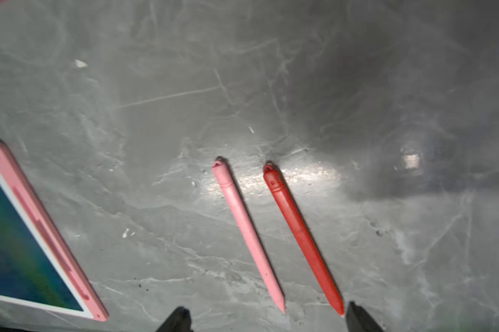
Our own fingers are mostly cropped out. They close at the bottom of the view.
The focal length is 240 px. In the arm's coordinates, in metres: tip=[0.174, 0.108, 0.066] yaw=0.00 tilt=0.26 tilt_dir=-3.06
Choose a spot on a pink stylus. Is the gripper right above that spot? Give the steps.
Pink stylus: pixel (247, 231)
Spot straight below the gripper: (282, 224)
Gap right in the picture ≈ -0.022 m
Gap up in the picture ≈ -0.007 m
Picture right, in the arm's axes = (cos(yaw), sin(yaw)) = (cos(0.00), sin(0.00)) = (1.000, 0.000)
Picture up, in the arm's axes = (-sin(yaw), cos(yaw)) = (0.000, 1.000)
Move = gap right × picture right + gap up × picture up = -0.022 × (1.000, 0.000) + (-0.007) × (0.000, 1.000) = (-0.022, -0.007) m
Target = tip + move = (0.174, 0.108) + (-0.022, -0.007) = (0.152, 0.101) m
Length of the move = √((-0.022)² + (-0.007)²) = 0.023 m
Lined up (within 0.02 m)? 0.023 ≥ 0.02, so no
